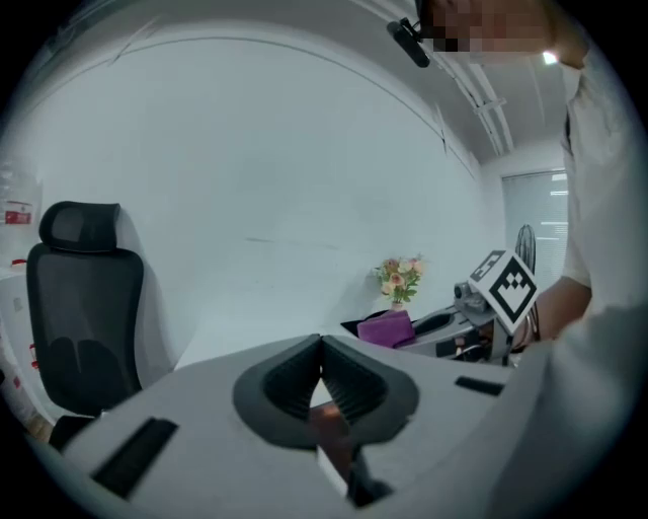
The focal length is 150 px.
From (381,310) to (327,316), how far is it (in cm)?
29.0

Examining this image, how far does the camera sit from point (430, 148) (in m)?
0.804

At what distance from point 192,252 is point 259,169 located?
335 mm

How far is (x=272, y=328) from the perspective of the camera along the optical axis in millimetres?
496

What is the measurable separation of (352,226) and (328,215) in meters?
0.111

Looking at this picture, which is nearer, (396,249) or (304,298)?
(304,298)

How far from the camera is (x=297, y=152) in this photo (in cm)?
47.6

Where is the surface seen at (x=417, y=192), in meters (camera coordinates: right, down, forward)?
(0.533, -0.383, 0.746)

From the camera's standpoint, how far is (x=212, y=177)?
37.8 cm

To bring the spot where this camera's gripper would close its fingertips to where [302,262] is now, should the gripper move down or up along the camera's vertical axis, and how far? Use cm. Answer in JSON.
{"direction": "up", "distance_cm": 4.4}

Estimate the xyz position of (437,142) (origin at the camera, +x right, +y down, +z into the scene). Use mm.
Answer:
(894, -917, 850)

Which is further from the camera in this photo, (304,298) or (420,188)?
(420,188)

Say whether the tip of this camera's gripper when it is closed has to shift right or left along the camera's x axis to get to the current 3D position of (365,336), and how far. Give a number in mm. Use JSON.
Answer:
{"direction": "right", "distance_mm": 46}

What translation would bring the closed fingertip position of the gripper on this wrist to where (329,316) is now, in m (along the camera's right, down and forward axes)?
(0.015, 0.175, 0.475)

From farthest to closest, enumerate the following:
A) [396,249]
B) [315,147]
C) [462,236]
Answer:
[462,236] → [396,249] → [315,147]

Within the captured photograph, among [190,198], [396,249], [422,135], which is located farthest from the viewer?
[422,135]

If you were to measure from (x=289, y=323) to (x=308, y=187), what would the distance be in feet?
1.619

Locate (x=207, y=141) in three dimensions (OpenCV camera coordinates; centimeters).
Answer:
(-38.1, -38.6, 35.0)

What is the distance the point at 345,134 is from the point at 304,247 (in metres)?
0.523

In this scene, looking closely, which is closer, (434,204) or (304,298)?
(304,298)

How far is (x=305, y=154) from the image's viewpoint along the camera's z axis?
48.8cm

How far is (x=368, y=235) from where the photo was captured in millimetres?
623

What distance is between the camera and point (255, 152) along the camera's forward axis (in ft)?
1.382

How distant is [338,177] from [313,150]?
0.141 meters

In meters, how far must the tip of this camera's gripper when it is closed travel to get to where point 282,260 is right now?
0.413

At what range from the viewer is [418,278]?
0.483 meters

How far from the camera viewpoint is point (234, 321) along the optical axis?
17.44 inches
